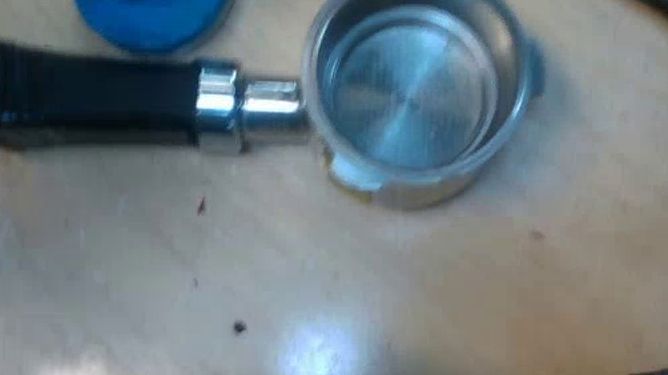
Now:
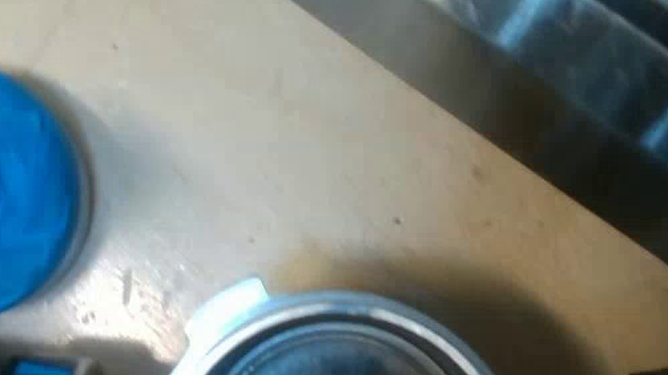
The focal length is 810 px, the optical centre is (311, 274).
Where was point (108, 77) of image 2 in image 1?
out of view
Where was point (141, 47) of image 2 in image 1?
out of view
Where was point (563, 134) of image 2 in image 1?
out of view
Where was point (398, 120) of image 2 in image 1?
out of view
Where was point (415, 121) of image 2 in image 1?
out of view
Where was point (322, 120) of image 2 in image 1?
out of view
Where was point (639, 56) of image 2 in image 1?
out of view
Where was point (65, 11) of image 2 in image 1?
out of view
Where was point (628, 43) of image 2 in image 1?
out of view
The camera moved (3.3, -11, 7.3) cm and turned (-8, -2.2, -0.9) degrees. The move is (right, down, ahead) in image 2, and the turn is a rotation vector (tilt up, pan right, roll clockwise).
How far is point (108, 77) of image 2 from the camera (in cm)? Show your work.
Same point in image 1: out of view, so can't triangulate
Depth ~ 16.6 cm
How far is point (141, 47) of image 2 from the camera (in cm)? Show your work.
Same point in image 1: out of view, so can't triangulate
Depth ~ 16.5 cm
